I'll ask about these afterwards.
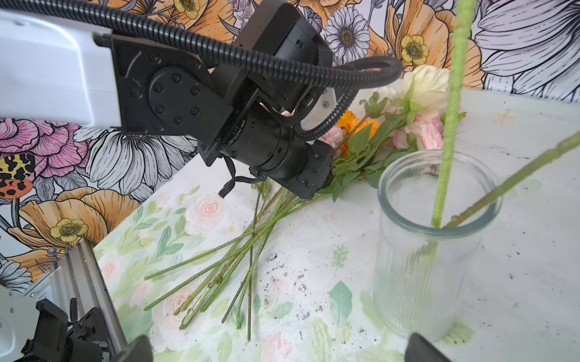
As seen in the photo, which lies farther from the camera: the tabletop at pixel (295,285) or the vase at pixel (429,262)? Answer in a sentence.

The tabletop is further.

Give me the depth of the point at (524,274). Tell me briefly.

About 29.3cm from the camera.

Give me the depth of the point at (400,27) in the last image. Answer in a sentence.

I'd say 55.9cm.

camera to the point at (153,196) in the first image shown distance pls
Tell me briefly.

Maybe 59.1cm.

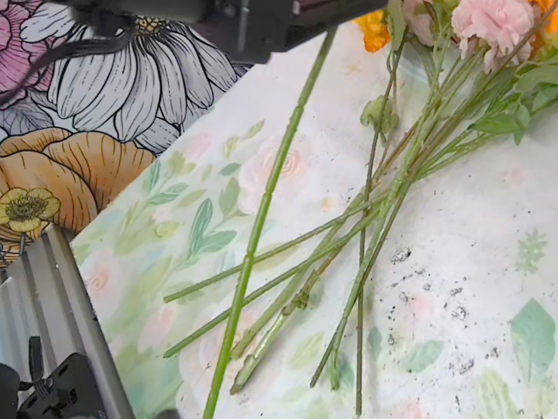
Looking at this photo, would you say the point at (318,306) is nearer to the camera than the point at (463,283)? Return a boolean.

False

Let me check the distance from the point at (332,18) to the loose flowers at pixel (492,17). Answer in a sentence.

The distance is about 21.4cm.

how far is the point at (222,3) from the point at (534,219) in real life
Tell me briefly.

approx 26.7cm

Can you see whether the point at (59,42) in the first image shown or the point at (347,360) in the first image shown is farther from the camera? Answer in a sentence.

That's the point at (347,360) in the first image shown.

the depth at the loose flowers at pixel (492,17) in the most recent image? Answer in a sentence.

Its depth is about 36.3cm.

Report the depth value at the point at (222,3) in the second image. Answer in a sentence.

The depth is 19.2cm.

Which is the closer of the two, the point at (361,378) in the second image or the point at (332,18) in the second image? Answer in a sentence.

The point at (332,18) in the second image is the nearer one.

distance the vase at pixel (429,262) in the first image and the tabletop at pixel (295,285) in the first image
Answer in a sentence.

I get 22.5cm.

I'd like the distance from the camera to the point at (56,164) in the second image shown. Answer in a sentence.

Its depth is about 66.1cm.

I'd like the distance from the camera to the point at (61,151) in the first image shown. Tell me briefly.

Approximately 49.5cm.

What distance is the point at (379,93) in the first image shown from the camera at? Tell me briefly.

Maybe 48.0cm.

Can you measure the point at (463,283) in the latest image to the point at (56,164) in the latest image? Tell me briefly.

approx 52.4cm

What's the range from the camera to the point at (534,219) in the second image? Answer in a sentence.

It's roughly 32.1cm from the lens.

